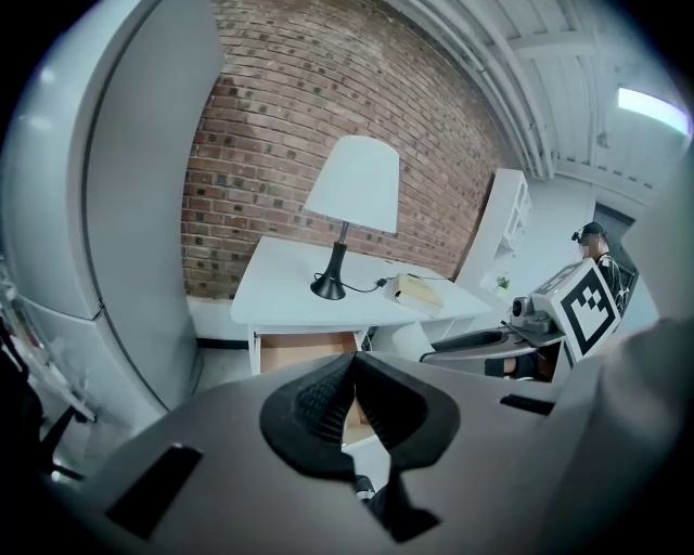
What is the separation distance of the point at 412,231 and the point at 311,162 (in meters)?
0.79

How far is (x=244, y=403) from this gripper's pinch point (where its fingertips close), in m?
0.08

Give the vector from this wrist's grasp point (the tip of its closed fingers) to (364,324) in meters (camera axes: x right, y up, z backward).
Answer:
(0.028, -0.062, -0.265)

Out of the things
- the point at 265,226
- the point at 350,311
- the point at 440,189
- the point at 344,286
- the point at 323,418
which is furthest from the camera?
the point at 440,189

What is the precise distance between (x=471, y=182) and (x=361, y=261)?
4.250 ft

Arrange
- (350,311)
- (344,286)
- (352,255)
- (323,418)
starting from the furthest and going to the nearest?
(352,255), (344,286), (350,311), (323,418)

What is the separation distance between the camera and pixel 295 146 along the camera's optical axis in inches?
24.09

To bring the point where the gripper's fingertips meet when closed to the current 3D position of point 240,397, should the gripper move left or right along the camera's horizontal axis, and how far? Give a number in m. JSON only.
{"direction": "left", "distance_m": 0.052}

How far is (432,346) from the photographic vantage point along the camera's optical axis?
6.71 inches

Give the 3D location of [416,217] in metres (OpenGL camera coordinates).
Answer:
(0.471, 0.412, -1.065)

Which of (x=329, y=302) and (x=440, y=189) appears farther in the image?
(x=440, y=189)

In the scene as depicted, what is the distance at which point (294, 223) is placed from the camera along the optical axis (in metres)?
0.78

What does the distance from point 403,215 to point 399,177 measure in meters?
0.24

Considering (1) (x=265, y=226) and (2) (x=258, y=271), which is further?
(1) (x=265, y=226)

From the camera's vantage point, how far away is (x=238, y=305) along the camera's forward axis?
0.27m

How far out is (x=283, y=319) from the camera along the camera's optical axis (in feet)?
0.95

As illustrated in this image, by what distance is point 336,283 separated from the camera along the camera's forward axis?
0.42m

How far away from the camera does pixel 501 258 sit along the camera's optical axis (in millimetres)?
1591

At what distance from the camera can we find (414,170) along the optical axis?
0.90m

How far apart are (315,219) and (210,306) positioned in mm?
735

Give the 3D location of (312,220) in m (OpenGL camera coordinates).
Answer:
(-0.189, 0.285, -0.805)

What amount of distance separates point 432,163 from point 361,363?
4.219ft

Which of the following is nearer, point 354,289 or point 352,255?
point 354,289

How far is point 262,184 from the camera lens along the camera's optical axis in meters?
0.64

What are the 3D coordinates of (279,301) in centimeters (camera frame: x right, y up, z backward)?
(-15.0, -5.5, -33.0)

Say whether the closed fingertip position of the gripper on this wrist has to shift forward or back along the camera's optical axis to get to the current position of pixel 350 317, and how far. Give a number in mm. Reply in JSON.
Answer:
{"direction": "forward", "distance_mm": 253}

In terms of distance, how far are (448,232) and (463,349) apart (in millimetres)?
1446
